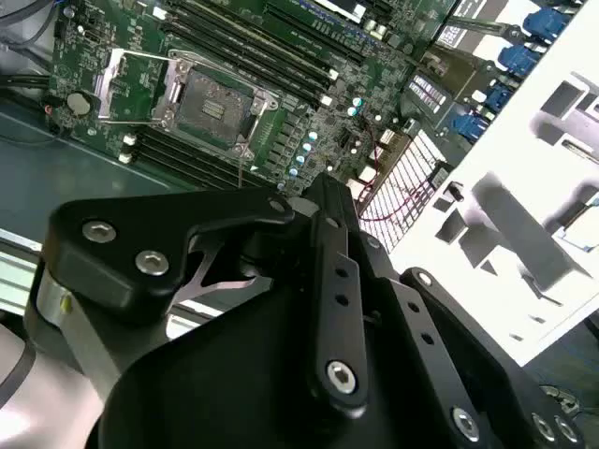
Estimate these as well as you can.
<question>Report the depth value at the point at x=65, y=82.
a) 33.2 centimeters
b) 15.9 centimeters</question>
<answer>a)</answer>
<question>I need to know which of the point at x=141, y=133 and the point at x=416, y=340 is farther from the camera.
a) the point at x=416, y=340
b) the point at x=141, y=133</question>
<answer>b)</answer>
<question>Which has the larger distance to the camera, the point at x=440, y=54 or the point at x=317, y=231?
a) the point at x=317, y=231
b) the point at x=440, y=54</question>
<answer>b)</answer>
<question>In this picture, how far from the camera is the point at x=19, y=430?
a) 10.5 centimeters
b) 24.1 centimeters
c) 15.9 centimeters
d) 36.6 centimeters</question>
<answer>d)</answer>
